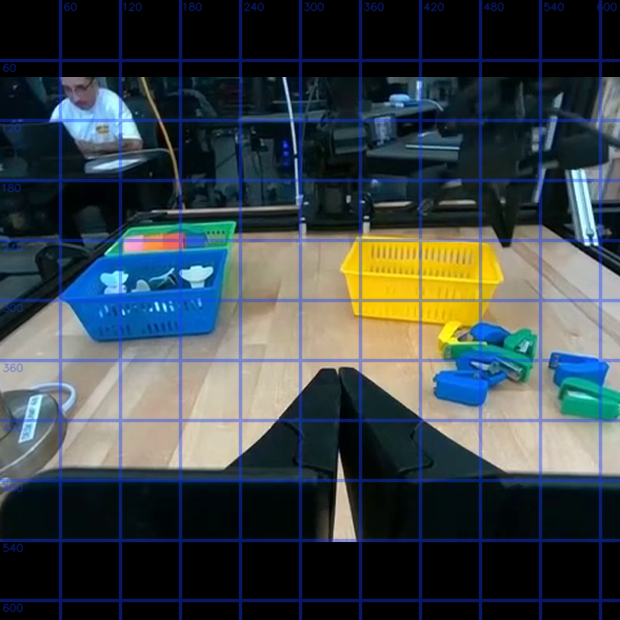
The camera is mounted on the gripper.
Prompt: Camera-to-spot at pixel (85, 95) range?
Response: Roughly 6.7ft.

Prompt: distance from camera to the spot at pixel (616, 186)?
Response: Around 9.7ft.

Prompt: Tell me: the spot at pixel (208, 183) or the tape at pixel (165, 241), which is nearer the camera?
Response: The tape at pixel (165, 241) is closer.

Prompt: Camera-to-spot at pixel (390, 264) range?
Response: Depth: 1.7ft.

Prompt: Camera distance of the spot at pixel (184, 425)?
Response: I'd estimate 1.0ft.

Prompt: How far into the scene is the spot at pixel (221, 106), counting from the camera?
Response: Its depth is about 9.1ft.

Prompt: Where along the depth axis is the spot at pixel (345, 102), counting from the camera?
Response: Close to 2.0ft.

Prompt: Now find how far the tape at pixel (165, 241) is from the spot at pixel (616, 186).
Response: Roughly 11.2ft.

